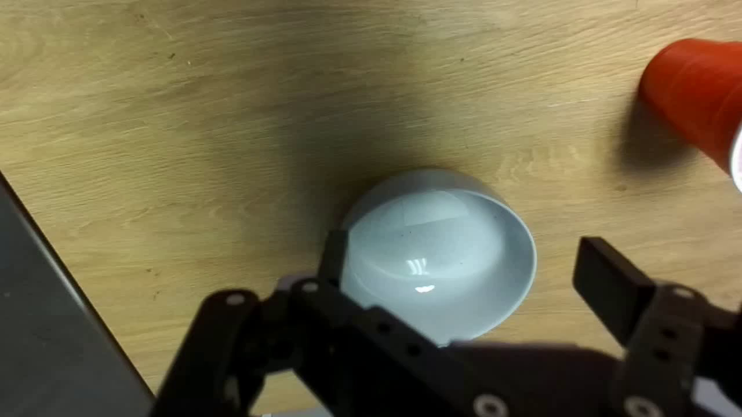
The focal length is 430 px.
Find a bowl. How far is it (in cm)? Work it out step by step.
Pixel: (443, 249)
Endpoints: (352, 208), (525, 296)
Size in pixels = √((525 − 352)² + (296 − 208)²) = 194 px
Physical size ≈ 17.4 cm
Depth = focal length × physical size / size in pixels = 430 × 17.4 / 194 = 38.6 cm
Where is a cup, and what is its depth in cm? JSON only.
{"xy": [695, 101], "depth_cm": 28.6}
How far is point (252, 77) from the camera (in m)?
0.327
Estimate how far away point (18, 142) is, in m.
0.343
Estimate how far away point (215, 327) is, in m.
0.098
